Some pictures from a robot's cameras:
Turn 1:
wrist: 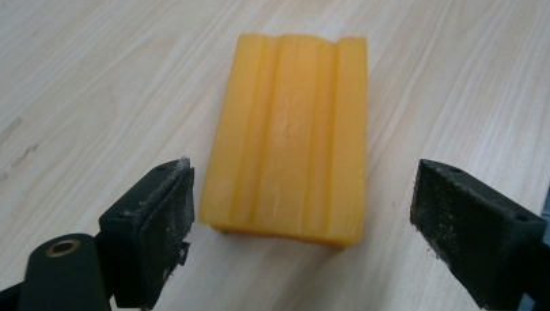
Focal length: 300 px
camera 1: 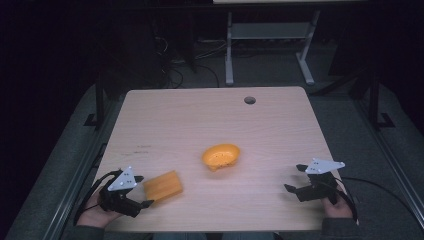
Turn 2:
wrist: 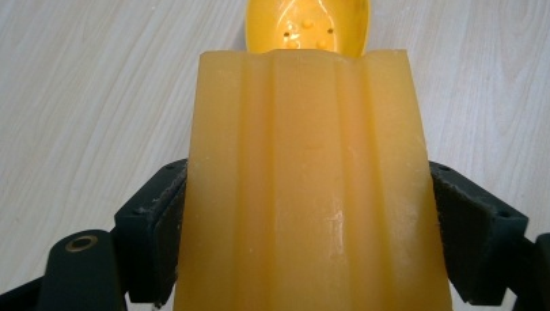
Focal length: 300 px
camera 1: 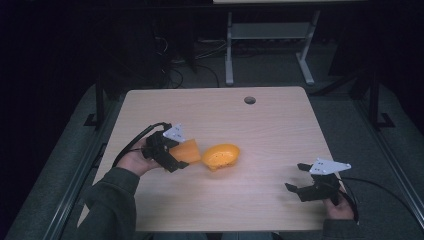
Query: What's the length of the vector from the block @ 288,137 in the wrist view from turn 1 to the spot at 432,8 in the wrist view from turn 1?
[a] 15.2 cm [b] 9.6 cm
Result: [a]
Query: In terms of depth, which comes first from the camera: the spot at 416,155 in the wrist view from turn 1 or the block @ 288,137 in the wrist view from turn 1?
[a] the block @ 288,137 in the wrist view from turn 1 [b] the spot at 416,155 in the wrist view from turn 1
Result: [a]
